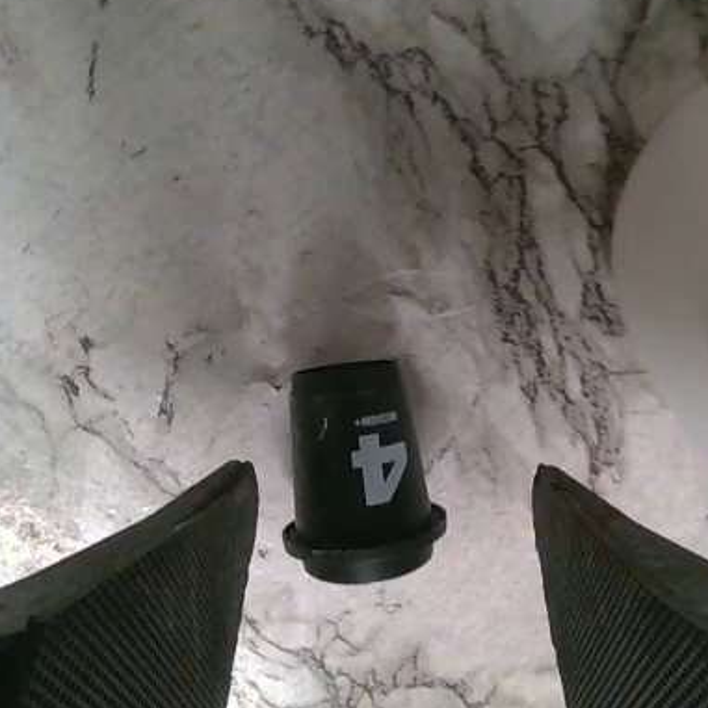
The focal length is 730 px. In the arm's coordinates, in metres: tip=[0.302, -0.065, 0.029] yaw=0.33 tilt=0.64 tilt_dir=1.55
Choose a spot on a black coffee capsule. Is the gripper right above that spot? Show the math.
Black coffee capsule: pixel (367, 526)
Where the gripper would land: (370, 478)
Gap right in the image: about -0.003 m
Gap up in the image: about -0.008 m
Image right, in the arm's axes = (cos(yaw), sin(yaw)) = (cos(0.33), sin(0.33)) = (0.946, 0.324)
Image up, in the arm's axes = (-sin(yaw), cos(yaw)) = (-0.324, 0.946)
Move = gap right * image right + gap up * image up = -0.003 * (0.946, 0.324) + (-0.008) * (-0.324, 0.946) = (0.000, -0.009) m
New position = tip + move = (0.302, -0.065) + (0.000, -0.009) = (0.302, -0.074) m
Length of the move = sqrt(0.000^2 + (-0.009)^2) = 0.009 m
Lined up (within 0.02 m)? 0.009 < 0.02, so yes
